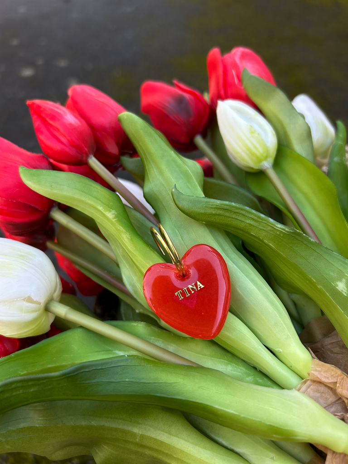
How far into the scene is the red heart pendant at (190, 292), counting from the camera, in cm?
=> I'd say 29.5 cm.
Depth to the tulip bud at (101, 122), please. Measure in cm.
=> Depth: 36.6 cm.
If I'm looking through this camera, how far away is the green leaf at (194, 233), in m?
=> That's 0.320 m.
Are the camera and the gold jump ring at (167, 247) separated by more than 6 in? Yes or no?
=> Yes.
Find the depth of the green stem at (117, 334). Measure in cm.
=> Looks like 29.9 cm.
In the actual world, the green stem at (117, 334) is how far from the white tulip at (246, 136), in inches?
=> 5.2 in
